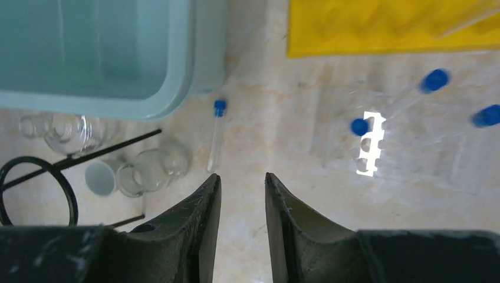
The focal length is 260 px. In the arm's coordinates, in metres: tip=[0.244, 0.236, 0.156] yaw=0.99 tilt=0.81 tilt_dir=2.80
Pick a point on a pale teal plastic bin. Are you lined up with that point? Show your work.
Pale teal plastic bin: pixel (109, 58)
Spot straight below the gripper: (274, 151)
Error right in the image ≈ -0.198 m
Error up in the image ≈ 0.107 m
Image right, in the arm's axes = (cos(yaw), sin(yaw)) = (cos(0.99), sin(0.99)) = (0.549, 0.836)
Image up, in the arm's axes = (-sin(yaw), cos(yaw)) = (-0.836, 0.549)
Move = error right × image right + error up × image up = -0.198 × (0.549, 0.836) + 0.107 × (-0.836, 0.549) = (-0.198, -0.107) m
Goal = tip + move = (0.244, 0.236) + (-0.198, -0.107) = (0.046, 0.129) m
Distance to move = √((-0.198)² + (-0.107)²) = 0.225 m
Lined up (within 0.02 m)? 0.225 ≥ 0.02, so no
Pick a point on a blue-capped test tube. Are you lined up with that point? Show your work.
Blue-capped test tube: pixel (219, 105)
Spot straight below the gripper: (274, 151)
Error right in the image ≈ -0.060 m
Error up in the image ≈ 0.049 m
Image right, in the arm's axes = (cos(yaw), sin(yaw)) = (cos(0.99), sin(0.99)) = (0.549, 0.836)
Image up, in the arm's axes = (-sin(yaw), cos(yaw)) = (-0.836, 0.549)
Move = error right × image right + error up × image up = -0.060 × (0.549, 0.836) + 0.049 × (-0.836, 0.549) = (-0.074, -0.023) m
Goal = tip + move = (0.244, 0.236) + (-0.074, -0.023) = (0.170, 0.213) m
Distance to move = √((-0.074)² + (-0.023)²) = 0.077 m
Lined up (within 0.02 m)? 0.077 ≥ 0.02, so no
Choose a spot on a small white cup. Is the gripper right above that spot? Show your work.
Small white cup: pixel (101, 170)
Spot straight below the gripper: (274, 151)
Error right in the image ≈ -0.200 m
Error up in the image ≈ -0.027 m
Image right, in the arm's axes = (cos(yaw), sin(yaw)) = (cos(0.99), sin(0.99)) = (0.549, 0.836)
Image up, in the arm's axes = (-sin(yaw), cos(yaw)) = (-0.836, 0.549)
Move = error right × image right + error up × image up = -0.200 × (0.549, 0.836) + (-0.027) × (-0.836, 0.549) = (-0.087, -0.182) m
Goal = tip + move = (0.244, 0.236) + (-0.087, -0.182) = (0.157, 0.054) m
Distance to move = √((-0.087)² + (-0.182)²) = 0.202 m
Lined up (within 0.02 m)? 0.202 ≥ 0.02, so no
